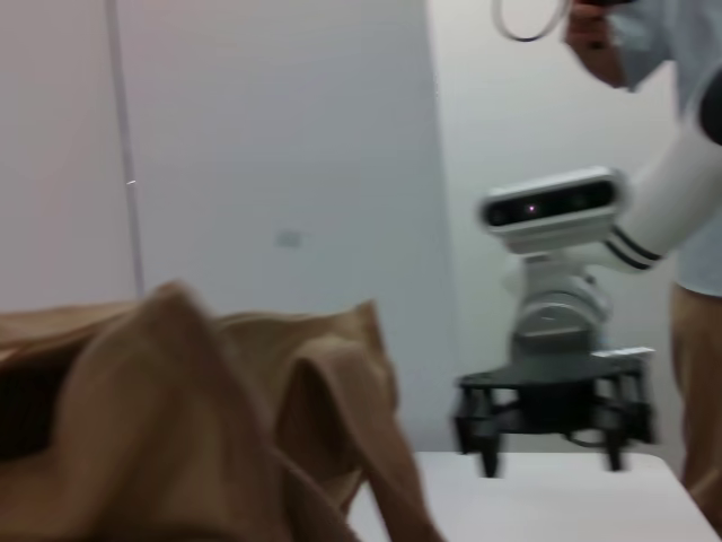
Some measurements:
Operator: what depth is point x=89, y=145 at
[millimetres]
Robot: About 873 millimetres
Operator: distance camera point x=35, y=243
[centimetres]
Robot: About 74.8 centimetres
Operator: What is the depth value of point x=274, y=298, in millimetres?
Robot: About 953 millimetres
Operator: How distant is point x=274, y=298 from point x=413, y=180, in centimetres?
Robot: About 25.1 centimetres
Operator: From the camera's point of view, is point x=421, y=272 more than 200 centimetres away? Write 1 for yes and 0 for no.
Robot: 0
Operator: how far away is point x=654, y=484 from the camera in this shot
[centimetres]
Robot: About 71.2 centimetres
